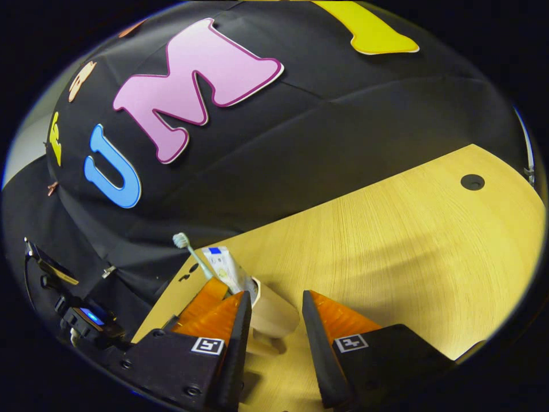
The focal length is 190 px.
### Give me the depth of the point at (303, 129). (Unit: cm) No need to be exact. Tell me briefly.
31 cm.

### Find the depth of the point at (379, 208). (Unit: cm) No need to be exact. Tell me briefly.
About 31 cm.

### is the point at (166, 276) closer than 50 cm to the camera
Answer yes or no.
No

